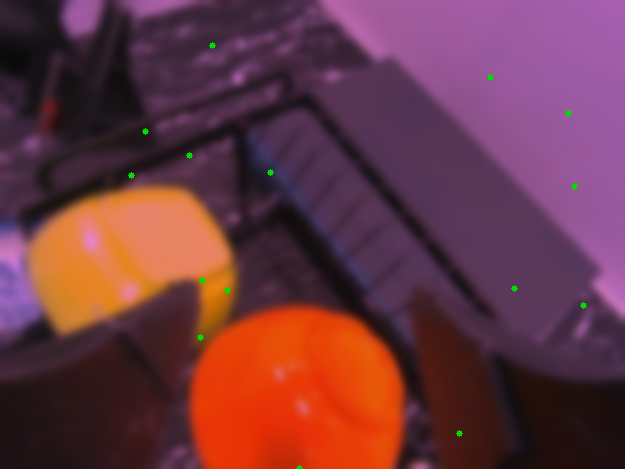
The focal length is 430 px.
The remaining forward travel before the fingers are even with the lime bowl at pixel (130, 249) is 4.2 centimeters.
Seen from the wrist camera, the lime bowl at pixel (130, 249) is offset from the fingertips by 8.3 centimeters left.
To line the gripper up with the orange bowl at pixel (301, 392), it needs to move 0.2 centimeters left.
